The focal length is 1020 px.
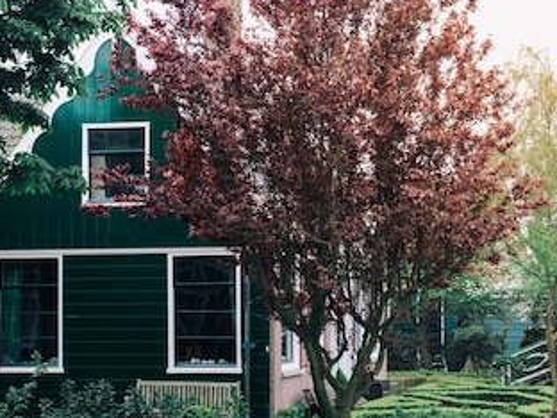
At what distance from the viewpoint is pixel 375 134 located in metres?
11.3

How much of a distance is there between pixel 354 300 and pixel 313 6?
3636 mm

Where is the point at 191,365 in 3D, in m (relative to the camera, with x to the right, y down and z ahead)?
(-1.42, 2.58, 16.95)

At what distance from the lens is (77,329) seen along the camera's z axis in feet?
57.3

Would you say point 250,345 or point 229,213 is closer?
point 229,213

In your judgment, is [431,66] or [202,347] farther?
[202,347]

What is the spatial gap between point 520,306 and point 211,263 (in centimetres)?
1788

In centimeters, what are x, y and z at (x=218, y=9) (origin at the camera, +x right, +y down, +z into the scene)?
(-66, -224, 1180)

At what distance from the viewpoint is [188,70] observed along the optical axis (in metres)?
11.6

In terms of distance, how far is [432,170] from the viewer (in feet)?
38.4

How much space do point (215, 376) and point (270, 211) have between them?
5.64m

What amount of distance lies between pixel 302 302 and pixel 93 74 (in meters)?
7.21

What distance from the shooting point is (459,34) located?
1164cm

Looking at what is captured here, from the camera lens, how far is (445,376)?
27.2 meters

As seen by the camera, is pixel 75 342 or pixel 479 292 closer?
pixel 75 342

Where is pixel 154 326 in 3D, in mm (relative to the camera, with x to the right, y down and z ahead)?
(-2040, 1936, 17085)

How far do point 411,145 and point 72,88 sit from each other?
388cm

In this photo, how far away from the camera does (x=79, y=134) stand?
695 inches

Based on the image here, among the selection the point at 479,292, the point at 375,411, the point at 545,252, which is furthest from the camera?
the point at 479,292

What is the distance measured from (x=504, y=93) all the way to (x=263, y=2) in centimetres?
299

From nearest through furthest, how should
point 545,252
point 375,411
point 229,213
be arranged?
point 229,213, point 375,411, point 545,252

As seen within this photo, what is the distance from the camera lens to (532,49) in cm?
3059

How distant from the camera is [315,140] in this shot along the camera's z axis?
1161 cm
